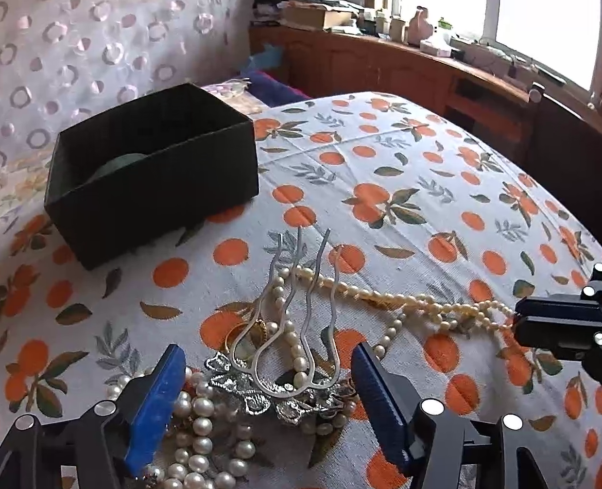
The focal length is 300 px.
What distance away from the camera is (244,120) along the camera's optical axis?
0.549 ft

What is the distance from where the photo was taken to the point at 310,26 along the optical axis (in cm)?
141.6

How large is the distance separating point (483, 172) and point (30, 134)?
7.029ft

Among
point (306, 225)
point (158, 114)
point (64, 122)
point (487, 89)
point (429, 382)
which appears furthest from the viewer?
point (64, 122)

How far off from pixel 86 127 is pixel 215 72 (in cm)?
199.4

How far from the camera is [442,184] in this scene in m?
0.233

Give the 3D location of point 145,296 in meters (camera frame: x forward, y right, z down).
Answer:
(0.145, -0.084, 0.027)

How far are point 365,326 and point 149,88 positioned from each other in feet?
6.853

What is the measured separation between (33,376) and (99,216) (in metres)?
0.101

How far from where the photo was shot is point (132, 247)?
0.165 m

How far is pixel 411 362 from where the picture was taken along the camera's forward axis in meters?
0.128

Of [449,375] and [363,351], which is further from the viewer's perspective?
[449,375]

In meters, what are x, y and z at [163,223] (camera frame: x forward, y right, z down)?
(0.169, -0.083, -0.014)

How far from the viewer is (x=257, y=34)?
1737 mm

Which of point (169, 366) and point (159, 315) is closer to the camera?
point (169, 366)

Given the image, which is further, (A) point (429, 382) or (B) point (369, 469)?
(A) point (429, 382)

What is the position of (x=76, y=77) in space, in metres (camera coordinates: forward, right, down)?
(1.215, -1.307, -1.074)

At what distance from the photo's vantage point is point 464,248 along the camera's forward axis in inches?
7.18

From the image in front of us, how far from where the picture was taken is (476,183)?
24.2cm

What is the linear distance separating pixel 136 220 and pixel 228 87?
4.193 feet

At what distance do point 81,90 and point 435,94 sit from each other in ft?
6.366

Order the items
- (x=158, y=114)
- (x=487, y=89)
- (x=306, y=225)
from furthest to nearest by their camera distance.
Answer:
1. (x=487, y=89)
2. (x=158, y=114)
3. (x=306, y=225)

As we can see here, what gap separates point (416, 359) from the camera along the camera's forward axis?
0.423 feet
